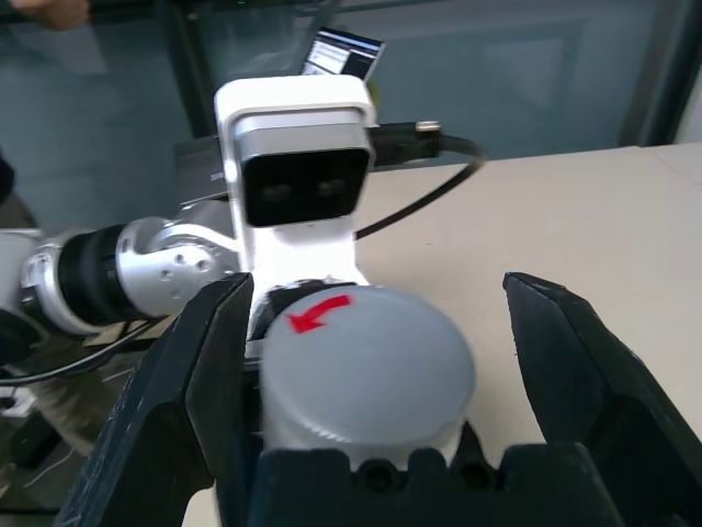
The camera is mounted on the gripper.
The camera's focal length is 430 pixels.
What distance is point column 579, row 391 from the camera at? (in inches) 3.4 inches
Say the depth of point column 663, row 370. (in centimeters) 32.2 centimeters
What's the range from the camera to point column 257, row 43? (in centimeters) 83.3 centimeters
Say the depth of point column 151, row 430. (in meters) 0.070 meters
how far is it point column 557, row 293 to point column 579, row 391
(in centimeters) 2.6 centimeters
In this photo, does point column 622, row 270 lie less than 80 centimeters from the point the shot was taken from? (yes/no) yes
